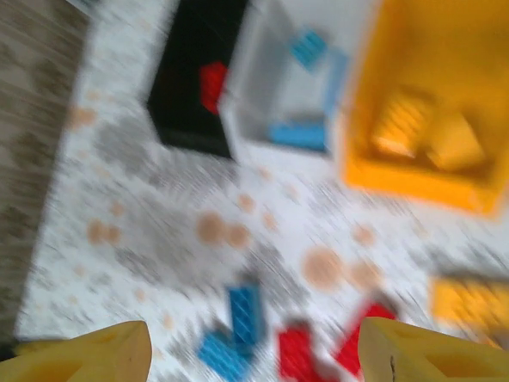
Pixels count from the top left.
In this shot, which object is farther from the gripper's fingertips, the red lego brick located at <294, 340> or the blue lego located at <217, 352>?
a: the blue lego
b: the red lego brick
a
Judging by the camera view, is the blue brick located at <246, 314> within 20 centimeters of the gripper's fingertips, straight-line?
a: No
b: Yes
a
